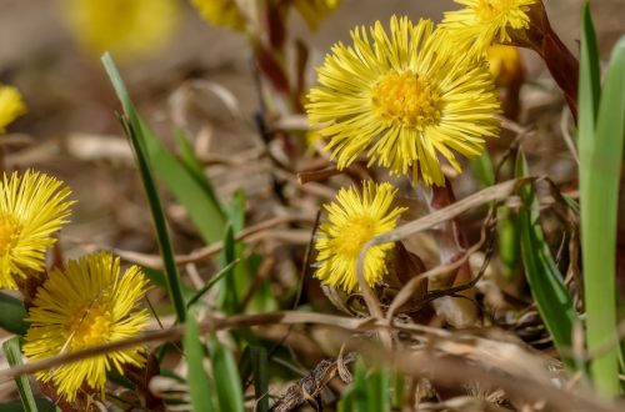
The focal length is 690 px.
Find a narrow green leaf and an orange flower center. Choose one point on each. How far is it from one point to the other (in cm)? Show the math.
Narrow green leaf: pixel (150, 187), depth ≈ 9.4 cm
Orange flower center: pixel (404, 99), depth ≈ 9.1 cm
Gap in the image plane ≈ 3.6 cm
Depth gap = 9.4 - 9.1 = 0.3 cm
Distance = √(gap in the image plane² + depth gap²) = √(3.6² + 0.3²) = 3.6 cm
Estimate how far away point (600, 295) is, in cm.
7.8
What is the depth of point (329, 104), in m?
0.093
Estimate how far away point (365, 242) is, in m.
0.085
